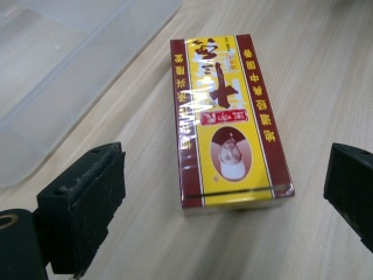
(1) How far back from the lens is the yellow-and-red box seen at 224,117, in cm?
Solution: That's 14.9 centimeters.
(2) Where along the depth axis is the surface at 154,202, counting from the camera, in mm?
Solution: Around 154 millimeters.
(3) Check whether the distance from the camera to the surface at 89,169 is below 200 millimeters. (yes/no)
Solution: yes
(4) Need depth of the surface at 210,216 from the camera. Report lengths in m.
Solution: 0.148 meters from the camera.
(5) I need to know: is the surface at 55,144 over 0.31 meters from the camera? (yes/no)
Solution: no
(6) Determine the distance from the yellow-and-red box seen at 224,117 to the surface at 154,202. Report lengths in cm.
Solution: Looks like 6.6 centimeters.
